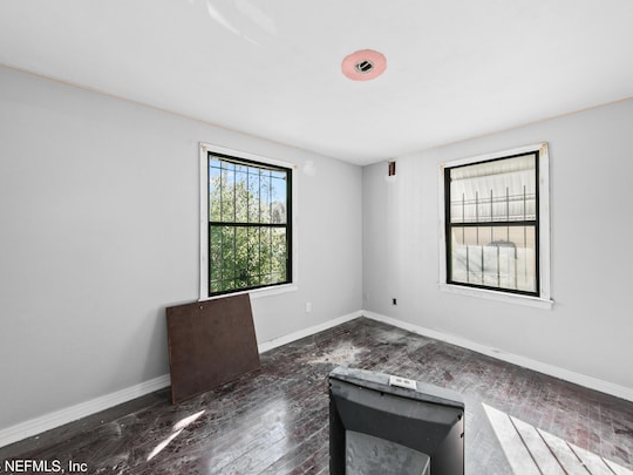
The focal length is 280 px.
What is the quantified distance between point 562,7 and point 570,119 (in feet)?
5.41

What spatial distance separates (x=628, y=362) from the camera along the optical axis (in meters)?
2.26

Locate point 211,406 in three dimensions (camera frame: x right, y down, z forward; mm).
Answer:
(-853, 1394, 2404)

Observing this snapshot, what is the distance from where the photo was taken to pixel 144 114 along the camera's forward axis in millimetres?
2632

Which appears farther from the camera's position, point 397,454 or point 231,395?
point 231,395

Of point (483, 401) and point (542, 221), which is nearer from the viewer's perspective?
point (483, 401)

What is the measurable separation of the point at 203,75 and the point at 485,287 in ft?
11.5

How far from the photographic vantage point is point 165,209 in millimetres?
2744

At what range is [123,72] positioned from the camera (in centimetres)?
211

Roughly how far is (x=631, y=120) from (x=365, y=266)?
3.36 m

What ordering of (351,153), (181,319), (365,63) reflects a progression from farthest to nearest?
(351,153) → (181,319) → (365,63)

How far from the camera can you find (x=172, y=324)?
268cm

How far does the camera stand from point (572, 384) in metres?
2.51

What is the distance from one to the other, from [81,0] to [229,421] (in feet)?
8.87

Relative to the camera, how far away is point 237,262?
3.31 metres

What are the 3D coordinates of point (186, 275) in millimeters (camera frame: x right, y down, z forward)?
(-1252, 368, 2872)

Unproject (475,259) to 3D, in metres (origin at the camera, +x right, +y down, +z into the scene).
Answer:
(1.96, 0.27, 3.37)

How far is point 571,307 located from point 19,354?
14.8 feet

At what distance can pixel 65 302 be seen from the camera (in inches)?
89.4

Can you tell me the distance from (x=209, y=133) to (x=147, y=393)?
8.27 feet

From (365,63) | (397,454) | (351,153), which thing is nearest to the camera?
(397,454)

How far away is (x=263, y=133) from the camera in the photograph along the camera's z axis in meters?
3.24

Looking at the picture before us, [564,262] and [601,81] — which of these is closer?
[601,81]
